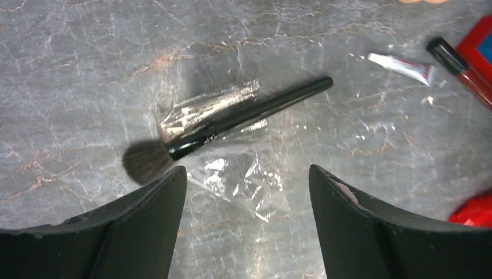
For the fingers to line up with the brush handle at (183, 145), the hand should shift 5.4 cm to the left.
The dark red tube at (445, 53) sits 20.2 cm from the gripper's fingertips.
Seen from the wrist camera, the big black-handled brush at (151, 156) is offset from the fingertips by 8.0 cm to the left.
